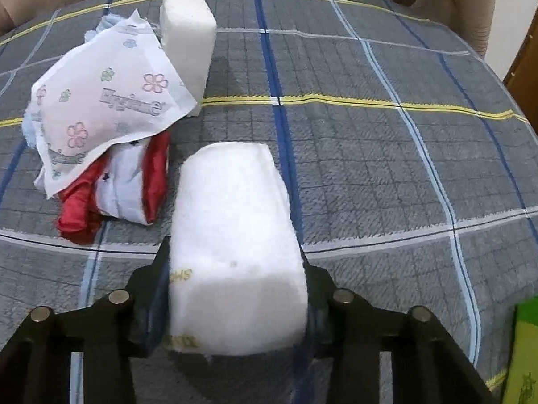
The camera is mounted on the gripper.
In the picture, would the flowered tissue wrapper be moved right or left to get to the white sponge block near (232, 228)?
right

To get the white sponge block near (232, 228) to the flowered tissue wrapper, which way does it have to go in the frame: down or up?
up

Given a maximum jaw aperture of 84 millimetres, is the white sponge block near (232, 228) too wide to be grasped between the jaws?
no

